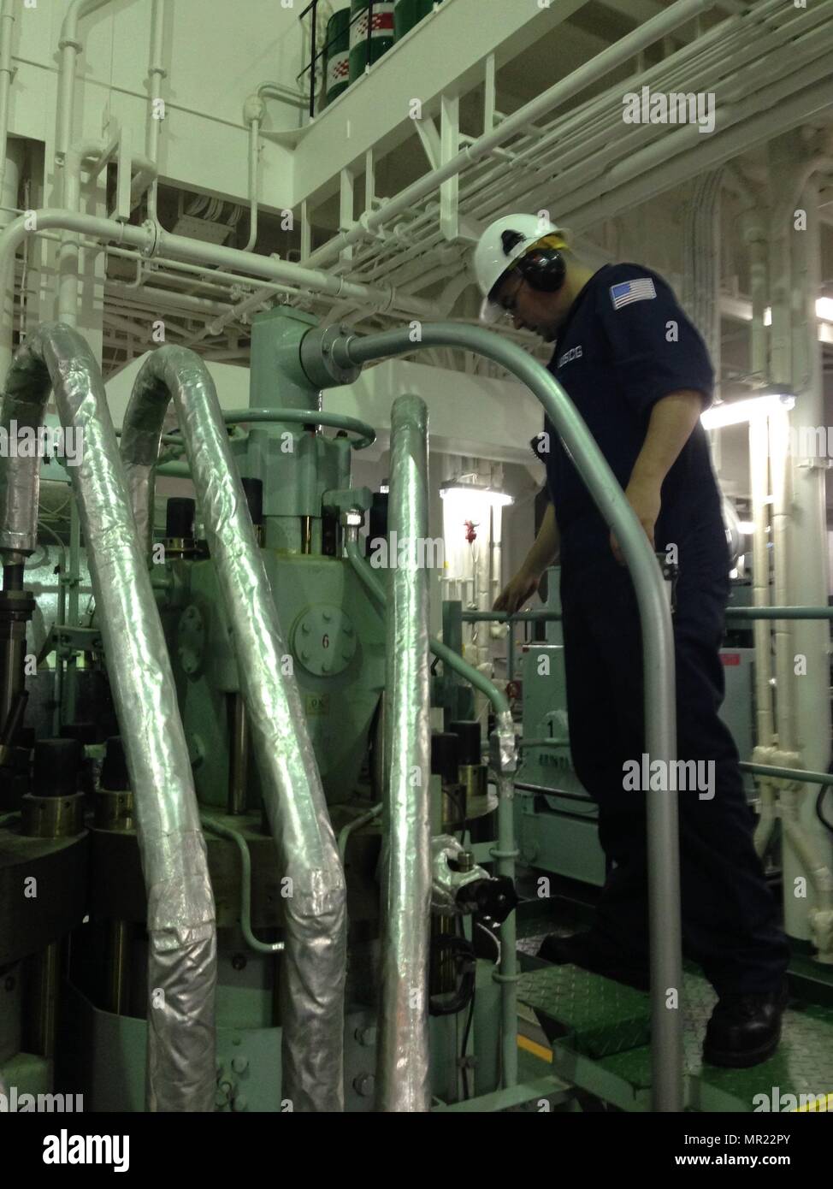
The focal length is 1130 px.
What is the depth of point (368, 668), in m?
2.33
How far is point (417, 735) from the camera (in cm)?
184.7
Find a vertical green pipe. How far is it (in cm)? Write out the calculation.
Pixel: (507, 938)
Edges: (505, 774), (507, 1085)
Size in the image = √((507 - 505)² + (1085 - 774)²) = 311 px
Actual size ≈ 65.7 cm
Depth = focal length · actual size / size in the image = 1130 · 65.7 / 311 = 238.7 cm
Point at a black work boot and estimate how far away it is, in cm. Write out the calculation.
Pixel: (594, 959)
Edges: (543, 941), (650, 978)
Size in the image = √((650 - 543)² + (978 - 941)²) = 113 px
Actual size ≈ 26.7 cm
Depth = focal length · actual size / size in the image = 1130 · 26.7 / 113 = 267.0 cm
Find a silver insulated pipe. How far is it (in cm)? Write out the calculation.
Pixel: (264, 715)
Edges: (174, 346), (341, 1107)
Size in the image = √((341 - 174)² + (1107 - 346)²) = 779 px
Actual size ≈ 113.5 cm
Depth = focal length · actual size / size in the image = 1130 · 113.5 / 779 = 164.6 cm
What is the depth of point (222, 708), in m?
2.23
